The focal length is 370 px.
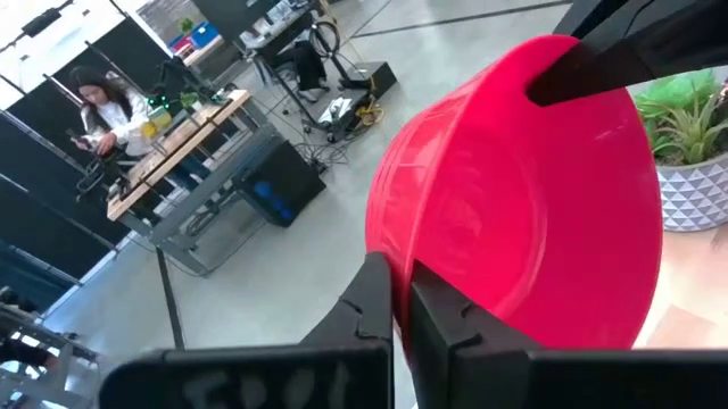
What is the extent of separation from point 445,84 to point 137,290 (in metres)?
3.31

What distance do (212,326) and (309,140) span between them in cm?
178.1

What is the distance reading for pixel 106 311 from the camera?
136.07 inches

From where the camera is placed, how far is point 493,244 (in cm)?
16.3

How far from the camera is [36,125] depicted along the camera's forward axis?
360.6cm

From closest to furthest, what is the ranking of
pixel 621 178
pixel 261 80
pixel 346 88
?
pixel 621 178 → pixel 346 88 → pixel 261 80

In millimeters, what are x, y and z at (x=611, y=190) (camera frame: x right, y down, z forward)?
(103, -8, 154)

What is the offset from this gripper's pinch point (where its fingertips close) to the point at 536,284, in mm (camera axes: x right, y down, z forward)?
(66, 15, 55)

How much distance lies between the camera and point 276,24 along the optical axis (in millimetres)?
3295

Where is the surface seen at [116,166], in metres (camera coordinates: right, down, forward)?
(-1.901, -0.317, 2.769)

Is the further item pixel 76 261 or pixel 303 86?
pixel 76 261

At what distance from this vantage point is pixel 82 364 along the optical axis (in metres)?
2.97

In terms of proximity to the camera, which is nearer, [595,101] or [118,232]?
[595,101]

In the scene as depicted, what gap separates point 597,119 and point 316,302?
6.619ft

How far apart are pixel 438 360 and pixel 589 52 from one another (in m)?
0.11

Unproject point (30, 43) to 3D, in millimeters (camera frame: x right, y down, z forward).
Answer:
(-3093, -1512, 3353)

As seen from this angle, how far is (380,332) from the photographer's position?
0.207ft

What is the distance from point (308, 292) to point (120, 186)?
1650 mm

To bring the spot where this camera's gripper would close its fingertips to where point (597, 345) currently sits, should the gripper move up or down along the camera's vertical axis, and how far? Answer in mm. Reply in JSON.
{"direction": "down", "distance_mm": 36}

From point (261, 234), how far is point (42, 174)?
8.956 feet

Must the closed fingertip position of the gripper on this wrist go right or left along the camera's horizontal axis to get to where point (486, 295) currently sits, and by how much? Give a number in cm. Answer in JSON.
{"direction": "right", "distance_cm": 4.2}

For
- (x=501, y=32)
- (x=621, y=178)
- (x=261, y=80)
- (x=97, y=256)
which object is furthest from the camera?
(x=97, y=256)

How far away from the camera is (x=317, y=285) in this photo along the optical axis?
2.14 meters

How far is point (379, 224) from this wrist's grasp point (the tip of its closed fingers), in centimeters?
1.6

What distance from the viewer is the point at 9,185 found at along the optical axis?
3628mm

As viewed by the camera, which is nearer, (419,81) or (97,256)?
(419,81)

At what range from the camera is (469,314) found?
0.07 metres
